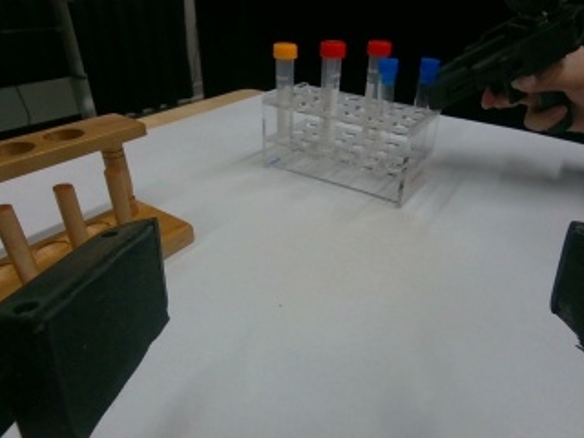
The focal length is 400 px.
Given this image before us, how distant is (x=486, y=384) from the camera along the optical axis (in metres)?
0.20

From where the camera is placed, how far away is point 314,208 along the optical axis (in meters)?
0.35

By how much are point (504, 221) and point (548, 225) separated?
39 millimetres

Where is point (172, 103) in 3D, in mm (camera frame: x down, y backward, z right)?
(-746, -2611, -764)

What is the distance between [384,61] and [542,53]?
12.8 centimetres

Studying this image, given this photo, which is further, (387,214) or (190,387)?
(387,214)

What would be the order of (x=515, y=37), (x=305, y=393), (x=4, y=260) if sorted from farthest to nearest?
(x=515, y=37)
(x=4, y=260)
(x=305, y=393)

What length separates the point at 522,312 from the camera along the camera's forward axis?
240 millimetres

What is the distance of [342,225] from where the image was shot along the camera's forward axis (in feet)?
1.07

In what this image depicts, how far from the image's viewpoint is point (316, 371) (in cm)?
20.6

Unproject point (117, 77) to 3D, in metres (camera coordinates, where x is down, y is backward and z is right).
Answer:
(-0.785, -2.268, -0.962)

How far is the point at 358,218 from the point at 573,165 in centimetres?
30.0

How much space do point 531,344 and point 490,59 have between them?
0.24 meters

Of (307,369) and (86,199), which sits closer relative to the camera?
(307,369)

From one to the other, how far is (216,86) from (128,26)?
99.2 cm

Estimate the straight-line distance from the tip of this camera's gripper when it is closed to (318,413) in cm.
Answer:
11.2

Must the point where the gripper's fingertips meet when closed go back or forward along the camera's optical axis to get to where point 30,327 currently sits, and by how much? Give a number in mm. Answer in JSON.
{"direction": "back", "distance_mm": 59}

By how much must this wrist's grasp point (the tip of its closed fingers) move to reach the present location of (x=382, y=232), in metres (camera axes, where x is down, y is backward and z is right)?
(0.003, -0.204, 0.055)

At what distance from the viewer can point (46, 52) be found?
192.9cm

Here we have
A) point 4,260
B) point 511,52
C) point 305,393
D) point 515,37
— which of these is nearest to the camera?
point 305,393

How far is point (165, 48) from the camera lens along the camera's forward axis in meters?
2.43

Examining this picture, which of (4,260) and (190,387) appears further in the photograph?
(4,260)

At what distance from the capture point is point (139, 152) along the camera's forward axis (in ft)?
1.48

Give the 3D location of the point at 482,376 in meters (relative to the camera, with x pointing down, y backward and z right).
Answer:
(0.083, -0.201, 0.101)

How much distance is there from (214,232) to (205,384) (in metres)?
0.14

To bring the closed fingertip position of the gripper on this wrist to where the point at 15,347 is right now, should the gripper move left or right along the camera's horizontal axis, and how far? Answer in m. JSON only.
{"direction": "left", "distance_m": 0.055}

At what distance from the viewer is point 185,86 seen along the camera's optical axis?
2642mm
